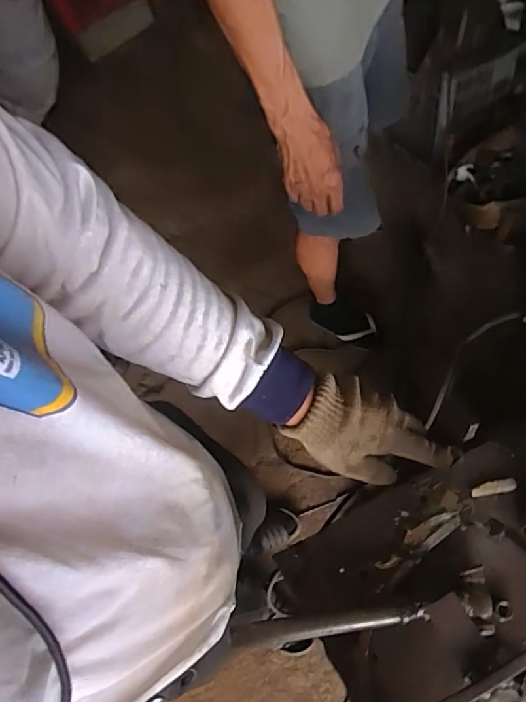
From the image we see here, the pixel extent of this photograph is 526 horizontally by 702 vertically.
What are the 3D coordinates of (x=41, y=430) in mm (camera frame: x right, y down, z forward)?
(-103, 47, 259)

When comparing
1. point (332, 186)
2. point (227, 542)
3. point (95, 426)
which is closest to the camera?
point (95, 426)

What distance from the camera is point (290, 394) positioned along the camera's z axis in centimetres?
42.8

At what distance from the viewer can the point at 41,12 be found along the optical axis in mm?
1787

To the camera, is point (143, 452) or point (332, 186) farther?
point (332, 186)

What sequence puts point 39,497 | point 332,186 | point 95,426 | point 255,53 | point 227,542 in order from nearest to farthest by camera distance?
point 39,497
point 95,426
point 227,542
point 255,53
point 332,186

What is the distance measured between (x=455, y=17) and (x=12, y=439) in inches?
61.48

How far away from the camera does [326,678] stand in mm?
1004

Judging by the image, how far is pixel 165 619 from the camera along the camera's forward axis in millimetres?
314

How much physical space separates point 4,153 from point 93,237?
0.061 meters

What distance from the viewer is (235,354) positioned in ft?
1.352

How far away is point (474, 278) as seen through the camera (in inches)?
57.57

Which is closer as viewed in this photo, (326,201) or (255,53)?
(255,53)

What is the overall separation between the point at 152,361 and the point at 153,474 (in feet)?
0.380

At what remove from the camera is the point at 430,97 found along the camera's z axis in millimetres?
1524

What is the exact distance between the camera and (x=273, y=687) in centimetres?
102.9

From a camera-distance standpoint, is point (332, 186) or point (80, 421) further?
point (332, 186)

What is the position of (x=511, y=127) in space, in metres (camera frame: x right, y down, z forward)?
(0.693, -0.561, 1.437)

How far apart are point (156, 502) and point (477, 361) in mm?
1114

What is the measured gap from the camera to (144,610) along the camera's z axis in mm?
301

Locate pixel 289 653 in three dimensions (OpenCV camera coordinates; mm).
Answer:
(55, 761, 1057)

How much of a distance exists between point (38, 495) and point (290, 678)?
1.079 meters

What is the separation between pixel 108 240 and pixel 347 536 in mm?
305
